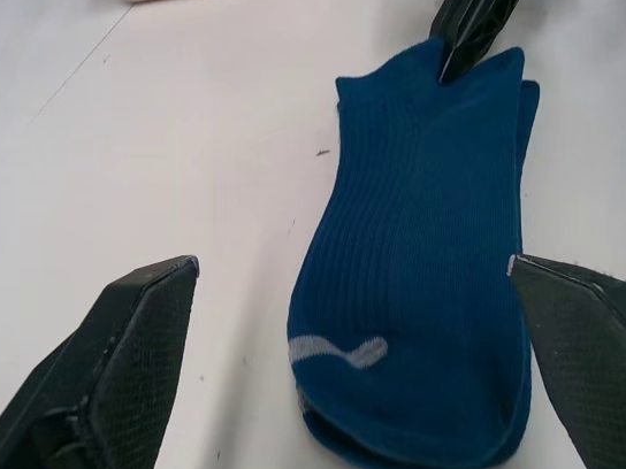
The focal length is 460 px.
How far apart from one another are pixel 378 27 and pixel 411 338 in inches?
8.54

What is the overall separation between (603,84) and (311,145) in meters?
0.15

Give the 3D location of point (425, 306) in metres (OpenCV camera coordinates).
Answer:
(0.040, 0.025, 0.163)

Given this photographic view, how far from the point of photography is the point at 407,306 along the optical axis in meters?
0.16

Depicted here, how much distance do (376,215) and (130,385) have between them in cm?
13.9

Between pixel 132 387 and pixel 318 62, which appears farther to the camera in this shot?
pixel 318 62

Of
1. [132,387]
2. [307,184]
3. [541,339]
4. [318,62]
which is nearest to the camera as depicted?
[132,387]

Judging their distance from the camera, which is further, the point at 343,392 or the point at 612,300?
the point at 343,392

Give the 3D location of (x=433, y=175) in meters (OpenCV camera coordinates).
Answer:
(0.053, -0.026, 0.201)

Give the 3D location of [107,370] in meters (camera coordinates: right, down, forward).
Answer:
(-0.028, 0.018, 0.062)

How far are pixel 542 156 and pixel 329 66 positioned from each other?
13.8cm

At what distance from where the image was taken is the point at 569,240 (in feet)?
0.56

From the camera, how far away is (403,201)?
0.20 m

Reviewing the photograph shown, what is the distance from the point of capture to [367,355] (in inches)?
6.07

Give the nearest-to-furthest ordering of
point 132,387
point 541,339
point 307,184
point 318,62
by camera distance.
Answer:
point 132,387, point 541,339, point 307,184, point 318,62

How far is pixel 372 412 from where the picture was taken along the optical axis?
139 mm

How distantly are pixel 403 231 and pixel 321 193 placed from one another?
0.161ft

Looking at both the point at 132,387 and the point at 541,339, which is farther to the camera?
the point at 541,339

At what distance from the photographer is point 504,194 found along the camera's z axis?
0.611ft

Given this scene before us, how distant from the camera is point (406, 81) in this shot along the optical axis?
23.6 centimetres

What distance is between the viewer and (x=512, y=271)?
98 millimetres

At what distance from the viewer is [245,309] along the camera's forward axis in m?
0.19

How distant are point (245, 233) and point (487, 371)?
0.387 feet
